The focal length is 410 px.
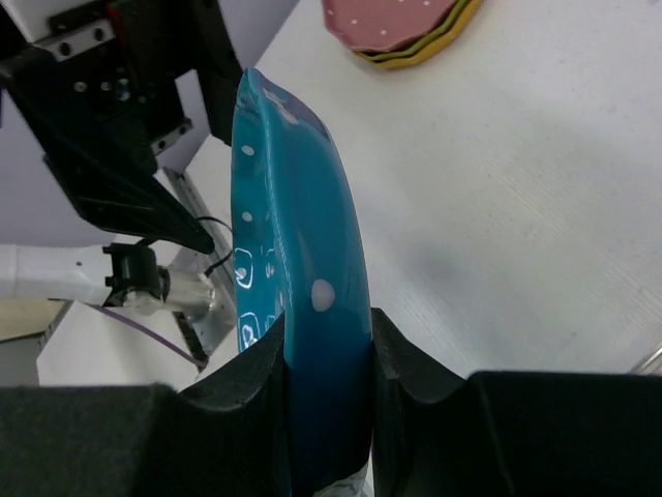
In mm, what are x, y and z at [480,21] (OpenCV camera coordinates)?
(167, -266, 465)

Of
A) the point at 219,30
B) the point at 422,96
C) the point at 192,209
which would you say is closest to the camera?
the point at 219,30

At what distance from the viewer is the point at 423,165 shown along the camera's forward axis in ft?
1.556

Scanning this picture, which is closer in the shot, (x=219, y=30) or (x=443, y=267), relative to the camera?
(x=219, y=30)

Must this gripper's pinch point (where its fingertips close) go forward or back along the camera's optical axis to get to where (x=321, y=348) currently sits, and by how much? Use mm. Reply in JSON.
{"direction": "back", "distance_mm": 51}

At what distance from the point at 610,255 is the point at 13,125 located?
0.808 metres

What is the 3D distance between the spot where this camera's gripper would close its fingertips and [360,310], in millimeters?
46

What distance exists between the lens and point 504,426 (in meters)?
0.032

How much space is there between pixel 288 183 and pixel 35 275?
477 mm

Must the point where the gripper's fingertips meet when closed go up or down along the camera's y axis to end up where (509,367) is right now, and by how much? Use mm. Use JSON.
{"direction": "down", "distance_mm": 86}

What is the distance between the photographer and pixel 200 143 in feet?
2.565

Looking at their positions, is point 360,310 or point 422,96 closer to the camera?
point 360,310

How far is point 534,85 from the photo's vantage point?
0.417 m

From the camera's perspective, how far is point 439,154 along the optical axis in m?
0.465

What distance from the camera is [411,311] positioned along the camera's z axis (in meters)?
0.450

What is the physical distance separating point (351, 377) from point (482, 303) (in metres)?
0.338

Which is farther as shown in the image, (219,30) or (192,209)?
(192,209)

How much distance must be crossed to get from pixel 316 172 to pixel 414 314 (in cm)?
36.3

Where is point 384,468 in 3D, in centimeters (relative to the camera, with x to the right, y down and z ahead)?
(1.0, 4.4, 8.1)

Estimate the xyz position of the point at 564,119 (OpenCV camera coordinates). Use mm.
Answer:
(223, -129, 394)

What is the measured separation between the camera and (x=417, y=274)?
45.4 centimetres

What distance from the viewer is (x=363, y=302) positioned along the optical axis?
10.6cm

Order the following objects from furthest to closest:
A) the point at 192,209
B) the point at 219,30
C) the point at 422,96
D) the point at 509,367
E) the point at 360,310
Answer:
the point at 192,209
the point at 422,96
the point at 509,367
the point at 219,30
the point at 360,310

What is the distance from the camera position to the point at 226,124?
0.283 metres

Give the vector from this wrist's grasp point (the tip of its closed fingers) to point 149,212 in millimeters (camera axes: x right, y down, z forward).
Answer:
(-103, -45, 80)

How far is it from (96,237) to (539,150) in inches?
32.54

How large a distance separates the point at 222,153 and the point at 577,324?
23.12 inches
